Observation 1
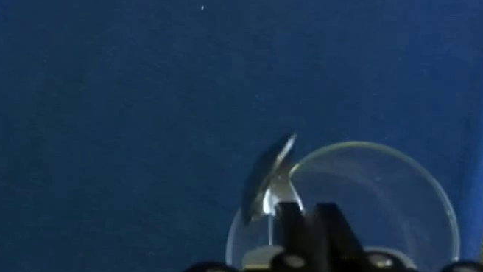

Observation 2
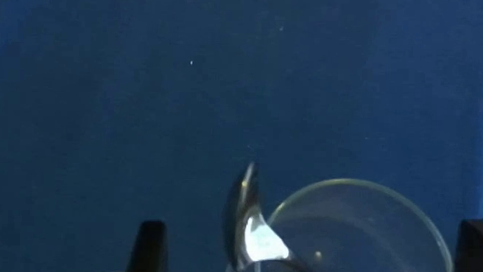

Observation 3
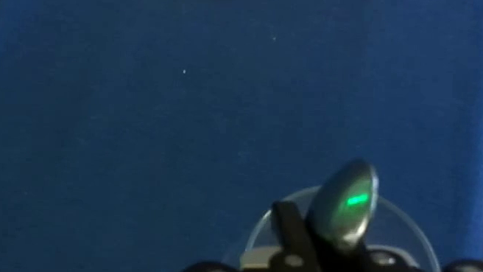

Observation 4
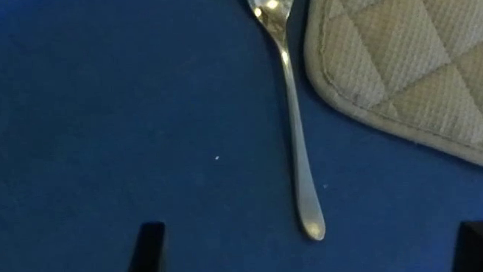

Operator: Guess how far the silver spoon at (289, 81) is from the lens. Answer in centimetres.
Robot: 29.6 cm
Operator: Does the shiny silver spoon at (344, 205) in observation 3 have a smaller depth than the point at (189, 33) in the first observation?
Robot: yes
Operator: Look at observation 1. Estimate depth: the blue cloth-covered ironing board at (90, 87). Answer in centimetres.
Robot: 29.9 cm
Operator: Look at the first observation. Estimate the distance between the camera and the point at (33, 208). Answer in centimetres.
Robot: 27.3 cm
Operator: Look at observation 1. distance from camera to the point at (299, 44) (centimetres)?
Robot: 33.4 cm
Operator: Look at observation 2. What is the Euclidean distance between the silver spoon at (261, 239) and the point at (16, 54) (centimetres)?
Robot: 22.1 cm
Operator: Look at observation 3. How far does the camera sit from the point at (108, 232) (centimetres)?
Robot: 28.4 cm
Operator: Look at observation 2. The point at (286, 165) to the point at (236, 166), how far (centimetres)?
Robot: 3.0 cm
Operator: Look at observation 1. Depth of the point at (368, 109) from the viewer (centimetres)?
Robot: 32.9 cm
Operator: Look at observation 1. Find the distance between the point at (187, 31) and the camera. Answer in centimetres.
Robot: 32.2 cm
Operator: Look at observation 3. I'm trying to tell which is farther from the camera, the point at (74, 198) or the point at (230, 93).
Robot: the point at (230, 93)
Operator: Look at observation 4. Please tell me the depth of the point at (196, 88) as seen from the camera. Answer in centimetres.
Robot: 27.6 cm
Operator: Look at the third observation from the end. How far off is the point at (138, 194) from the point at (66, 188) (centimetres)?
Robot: 3.9 cm
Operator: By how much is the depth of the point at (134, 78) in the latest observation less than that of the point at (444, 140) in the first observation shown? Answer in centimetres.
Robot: 6.6 cm
